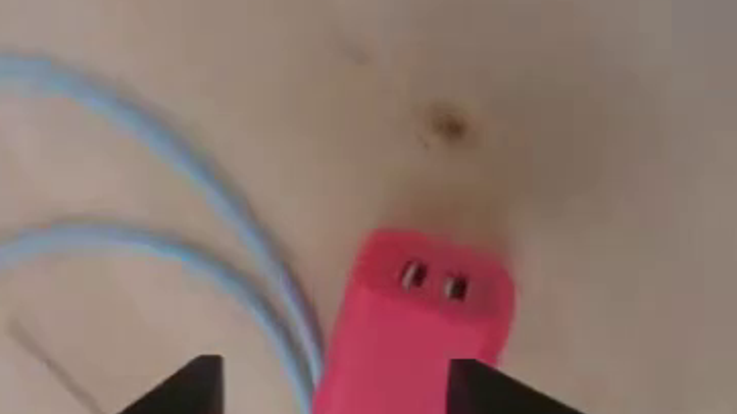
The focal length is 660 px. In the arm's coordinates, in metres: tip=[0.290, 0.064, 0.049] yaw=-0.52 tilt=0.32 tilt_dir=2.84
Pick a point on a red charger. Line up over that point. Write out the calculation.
Red charger: at (427, 311)
Going straight down, the gripper lands at: (377, 316)
Error right in the picture ≈ 0.010 m
Error up in the picture ≈ 0.002 m
Picture right, in the arm's axes = (cos(yaw), sin(yaw)) = (cos(-0.52), sin(-0.52)) = (0.868, -0.497)
Picture up, in the arm's axes = (-sin(yaw), cos(yaw)) = (0.497, 0.868)
Move = error right × picture right + error up × picture up = 0.010 × (0.868, -0.497) + 0.002 × (0.497, 0.868) = (0.010, -0.003) m
Target = tip + move = (0.290, 0.064) + (0.010, -0.003) = (0.300, 0.061) m
Distance to move = √(0.010² + (-0.003)²) = 0.010 m
Lined up before moving (within 0.02 m)? 0.010 < 0.02, so yes
